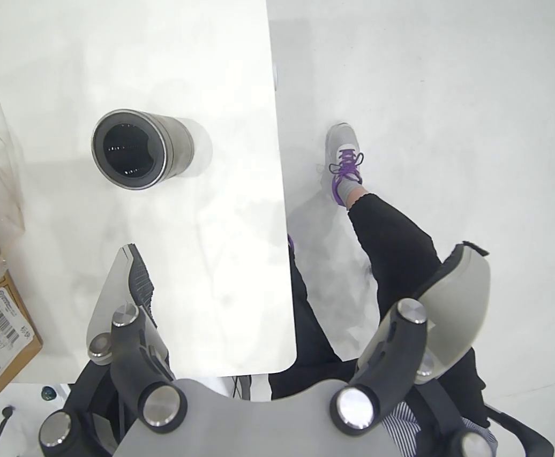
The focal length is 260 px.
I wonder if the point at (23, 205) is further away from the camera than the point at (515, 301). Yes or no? no
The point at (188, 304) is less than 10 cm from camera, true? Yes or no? no
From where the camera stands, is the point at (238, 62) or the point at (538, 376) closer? the point at (238, 62)
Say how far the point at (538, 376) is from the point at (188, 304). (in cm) 164 cm
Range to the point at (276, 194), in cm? 25 cm
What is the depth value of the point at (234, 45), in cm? 20 cm
